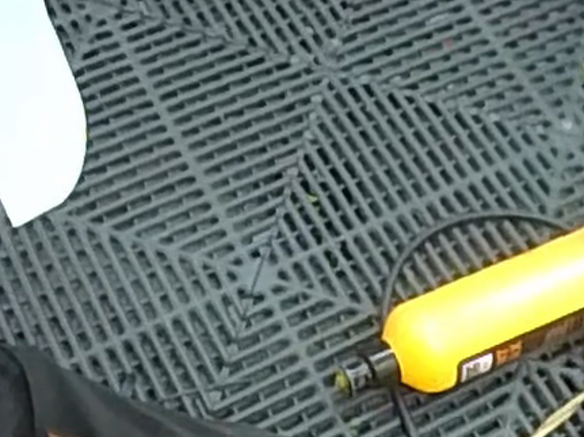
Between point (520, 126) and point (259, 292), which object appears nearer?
point (259, 292)

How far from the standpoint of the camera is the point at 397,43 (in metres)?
0.79

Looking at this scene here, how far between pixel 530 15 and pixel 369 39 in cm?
14.6

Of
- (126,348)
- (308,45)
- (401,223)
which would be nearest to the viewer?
(126,348)

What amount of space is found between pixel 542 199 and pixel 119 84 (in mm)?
349

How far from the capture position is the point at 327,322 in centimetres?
66.3

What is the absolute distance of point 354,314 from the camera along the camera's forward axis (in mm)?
667

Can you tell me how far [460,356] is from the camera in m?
0.61

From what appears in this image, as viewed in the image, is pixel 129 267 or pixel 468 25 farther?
pixel 468 25

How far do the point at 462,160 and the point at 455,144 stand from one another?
0.58 inches

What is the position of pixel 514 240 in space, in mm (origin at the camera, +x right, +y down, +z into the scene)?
(169, 17, 714)

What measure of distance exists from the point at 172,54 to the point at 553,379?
1.289 feet

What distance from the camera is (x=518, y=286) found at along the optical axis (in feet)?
2.09

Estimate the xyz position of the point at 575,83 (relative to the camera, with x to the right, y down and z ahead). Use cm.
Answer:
(23.4, -11.2, 78.7)

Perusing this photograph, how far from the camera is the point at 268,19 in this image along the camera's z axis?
2.617ft

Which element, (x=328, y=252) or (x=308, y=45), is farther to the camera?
(x=308, y=45)

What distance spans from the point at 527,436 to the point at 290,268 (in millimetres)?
203

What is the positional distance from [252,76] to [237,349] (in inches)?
9.42

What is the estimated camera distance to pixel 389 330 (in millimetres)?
618

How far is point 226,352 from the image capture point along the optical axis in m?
0.65

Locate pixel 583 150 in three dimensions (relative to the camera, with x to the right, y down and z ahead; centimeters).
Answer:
(23.2, -5.4, 75.5)

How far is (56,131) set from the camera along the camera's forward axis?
0.81 m

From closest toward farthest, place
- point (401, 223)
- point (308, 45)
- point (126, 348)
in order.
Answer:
point (126, 348), point (401, 223), point (308, 45)
